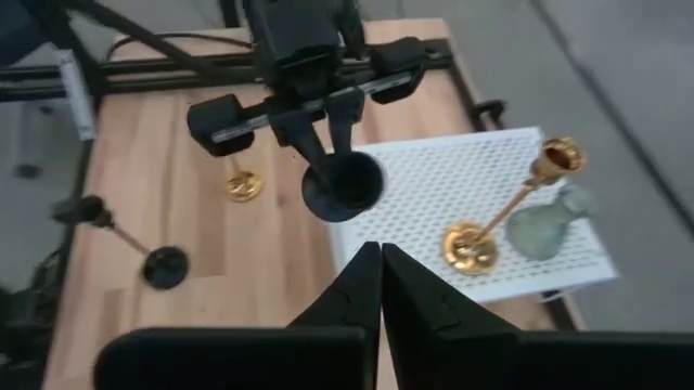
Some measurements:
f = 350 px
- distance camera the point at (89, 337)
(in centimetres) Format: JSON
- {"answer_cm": 48.7}
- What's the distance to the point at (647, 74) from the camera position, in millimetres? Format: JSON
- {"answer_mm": 2149}
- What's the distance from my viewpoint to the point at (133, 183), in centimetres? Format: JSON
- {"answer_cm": 61.2}
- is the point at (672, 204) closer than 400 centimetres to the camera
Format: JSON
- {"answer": true}
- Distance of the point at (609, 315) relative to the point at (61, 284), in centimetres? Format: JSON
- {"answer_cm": 173.8}
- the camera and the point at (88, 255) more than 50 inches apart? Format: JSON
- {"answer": false}
